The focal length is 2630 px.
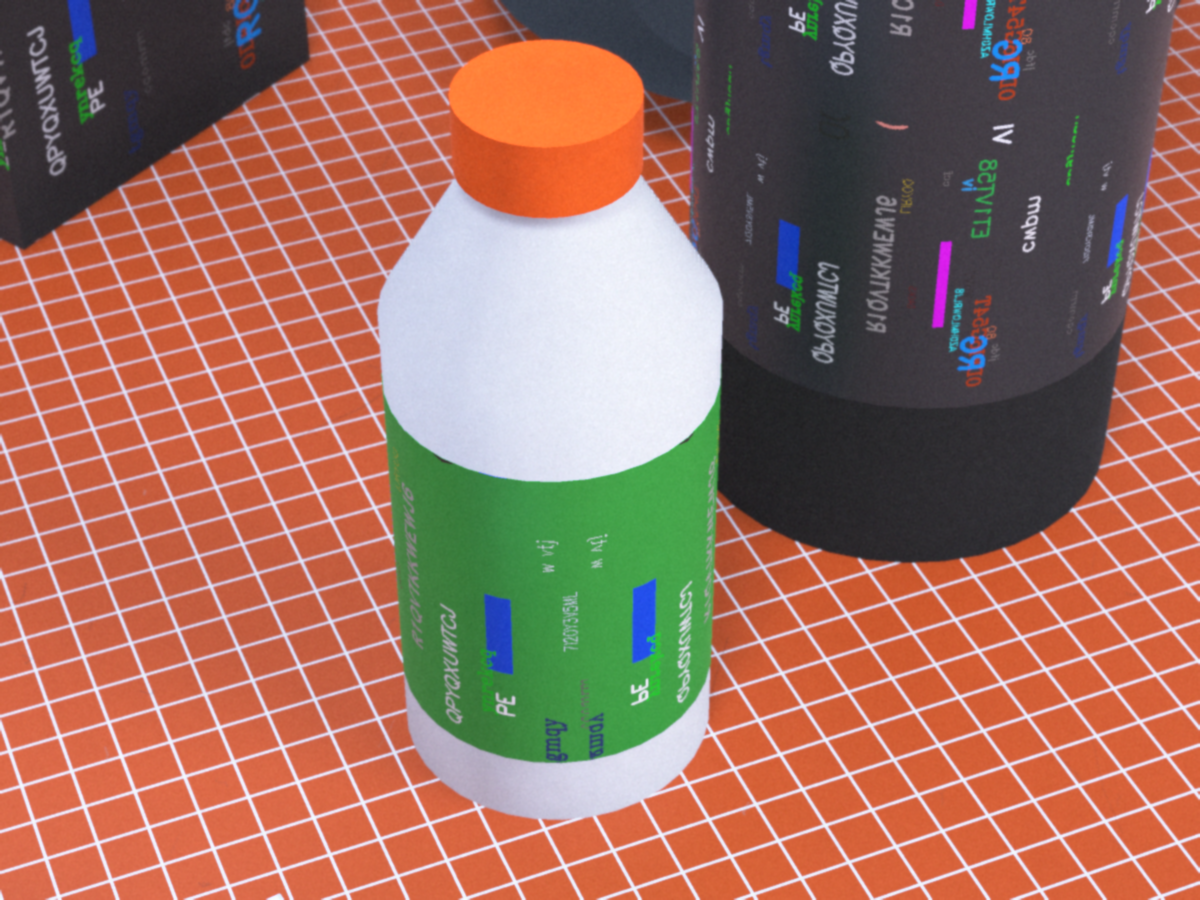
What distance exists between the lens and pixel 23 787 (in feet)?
1.569

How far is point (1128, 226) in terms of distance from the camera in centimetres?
49.4

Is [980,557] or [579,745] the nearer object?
[579,745]

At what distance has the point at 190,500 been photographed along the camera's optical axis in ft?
1.763

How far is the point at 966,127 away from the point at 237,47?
239 mm

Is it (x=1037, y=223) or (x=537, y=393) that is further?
(x=1037, y=223)

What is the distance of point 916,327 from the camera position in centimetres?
48.4

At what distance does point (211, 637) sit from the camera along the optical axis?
1.664ft

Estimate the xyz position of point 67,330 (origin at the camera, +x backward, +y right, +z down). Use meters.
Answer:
(-0.580, -0.117, -0.026)

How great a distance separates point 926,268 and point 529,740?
0.111m

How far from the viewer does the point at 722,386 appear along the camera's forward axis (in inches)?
20.50

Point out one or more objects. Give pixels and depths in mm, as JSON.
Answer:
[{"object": "bottle", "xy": [552, 448], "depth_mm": 415}]

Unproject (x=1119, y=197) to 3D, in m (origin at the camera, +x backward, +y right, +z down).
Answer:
(-0.484, 0.095, -0.046)

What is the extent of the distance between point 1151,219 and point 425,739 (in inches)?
9.18

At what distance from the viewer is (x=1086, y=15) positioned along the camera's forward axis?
0.446 m

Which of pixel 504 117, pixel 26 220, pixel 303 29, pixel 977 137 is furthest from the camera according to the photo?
pixel 303 29

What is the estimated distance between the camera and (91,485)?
0.541 m

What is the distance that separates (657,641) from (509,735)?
0.032 meters
